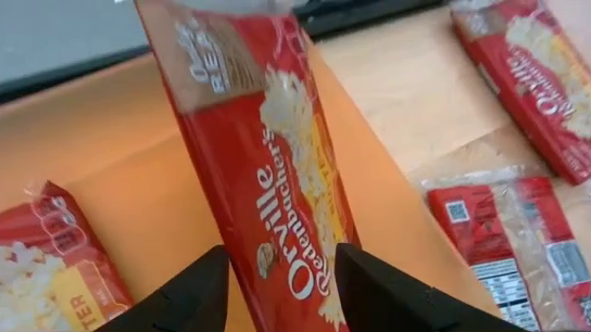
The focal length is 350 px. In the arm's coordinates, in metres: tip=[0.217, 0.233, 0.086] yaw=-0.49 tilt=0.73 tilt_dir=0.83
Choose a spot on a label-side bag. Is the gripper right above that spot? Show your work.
Label-side bag: at (535, 71)
Going straight down, the gripper lands at: (281, 261)
Error right in the image: about 0.235 m
Error up in the image: about 0.172 m
Image right, in the arm's axes = (cos(yaw), sin(yaw)) = (cos(-0.49), sin(-0.49)) = (0.882, -0.471)
Image up, in the arm's axes = (-sin(yaw), cos(yaw)) = (0.471, 0.882)
Move = error right * image right + error up * image up = 0.235 * (0.882, -0.471) + 0.172 * (0.471, 0.882) = (0.288, 0.041) m
Goal = tip + move = (0.217, 0.233) + (0.288, 0.041) = (0.505, 0.274) m
Length of the move = sqrt(0.288^2 + 0.041^2) = 0.291 m
Lined up (within 0.02 m)? 0.291 >= 0.02, so no
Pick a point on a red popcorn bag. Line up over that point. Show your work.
Red popcorn bag: at (15, 277)
Going straight down, the gripper lands at: (281, 261)
Error right in the image: about -0.102 m
Error up in the image: about 0.001 m
Image right, in the arm's axes = (cos(yaw), sin(yaw)) = (cos(-0.49), sin(-0.49)) = (0.882, -0.471)
Image up, in the arm's axes = (-sin(yaw), cos(yaw)) = (0.471, 0.882)
Move = error right * image right + error up * image up = -0.102 * (0.882, -0.471) + 0.001 * (0.471, 0.882) = (-0.089, 0.049) m
Goal = tip + move = (0.217, 0.233) + (-0.089, 0.049) = (0.128, 0.282) m
Length of the move = sqrt((-0.089)^2 + 0.049^2) = 0.102 m
Lined up before the move (within 0.02 m)? 0.102 >= 0.02, so no
